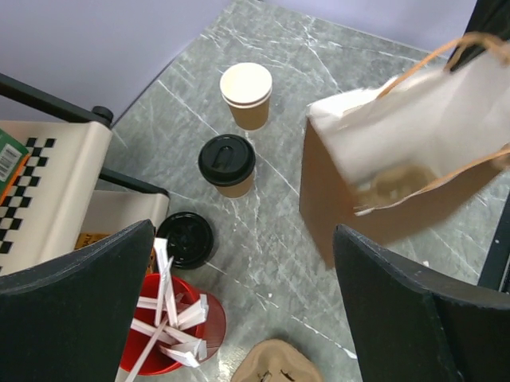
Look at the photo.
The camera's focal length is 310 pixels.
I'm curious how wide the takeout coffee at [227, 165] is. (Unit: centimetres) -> 8.5
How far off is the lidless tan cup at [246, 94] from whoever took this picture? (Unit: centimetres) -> 51.5
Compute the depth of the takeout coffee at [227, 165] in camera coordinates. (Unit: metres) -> 0.464
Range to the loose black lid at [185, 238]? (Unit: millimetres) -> 507
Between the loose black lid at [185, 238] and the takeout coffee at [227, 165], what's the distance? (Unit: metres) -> 0.142
